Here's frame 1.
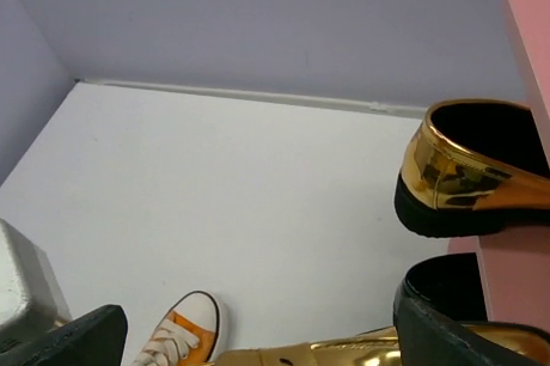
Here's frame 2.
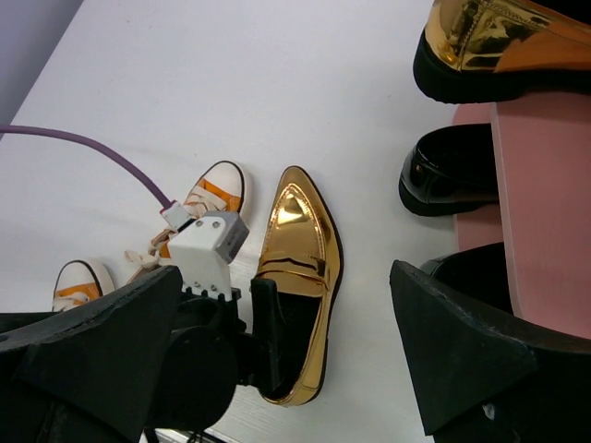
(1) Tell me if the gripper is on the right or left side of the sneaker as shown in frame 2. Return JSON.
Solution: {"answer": "right"}
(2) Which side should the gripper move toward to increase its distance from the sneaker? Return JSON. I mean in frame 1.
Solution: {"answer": "right"}
